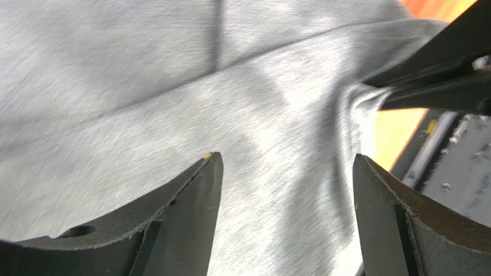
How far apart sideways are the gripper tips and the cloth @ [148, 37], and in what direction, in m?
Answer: Left: 0.060 m.
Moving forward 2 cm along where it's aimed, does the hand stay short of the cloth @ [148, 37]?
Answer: Yes.
